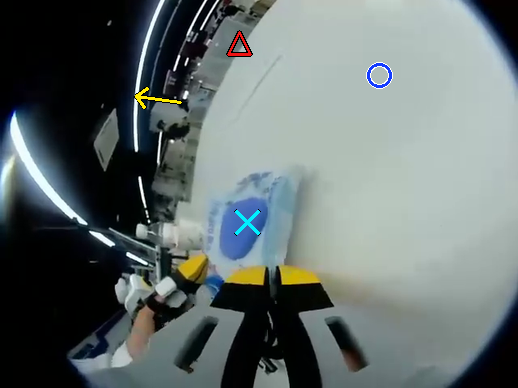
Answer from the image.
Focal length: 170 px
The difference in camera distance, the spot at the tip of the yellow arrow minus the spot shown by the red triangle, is 2.229 meters.
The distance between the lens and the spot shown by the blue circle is 0.084 meters.
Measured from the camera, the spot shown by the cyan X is 0.166 meters away.
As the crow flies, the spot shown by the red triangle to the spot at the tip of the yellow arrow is 4.258 meters.
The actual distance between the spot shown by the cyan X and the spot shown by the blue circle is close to 0.177 meters.
